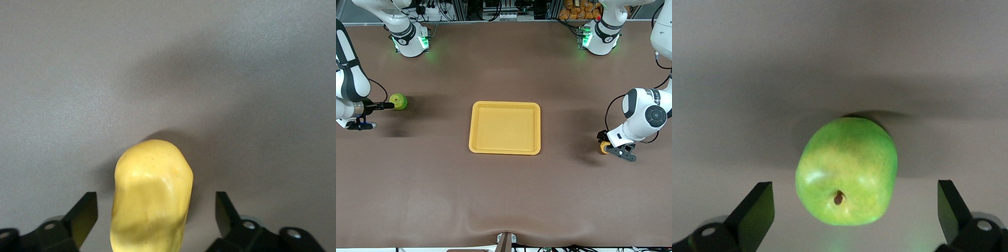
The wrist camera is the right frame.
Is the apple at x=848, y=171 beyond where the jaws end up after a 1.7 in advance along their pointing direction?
no
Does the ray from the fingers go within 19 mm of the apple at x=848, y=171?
yes
